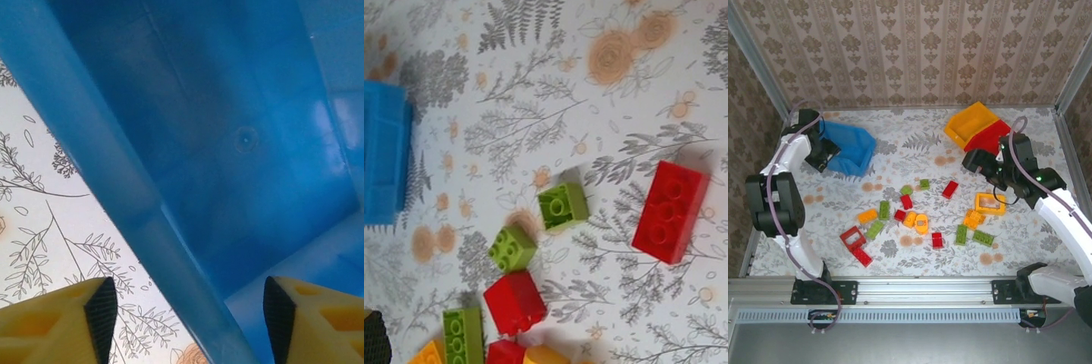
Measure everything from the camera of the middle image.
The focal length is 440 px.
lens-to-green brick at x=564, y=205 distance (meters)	0.343
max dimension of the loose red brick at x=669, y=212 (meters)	0.064
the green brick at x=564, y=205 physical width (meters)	0.039
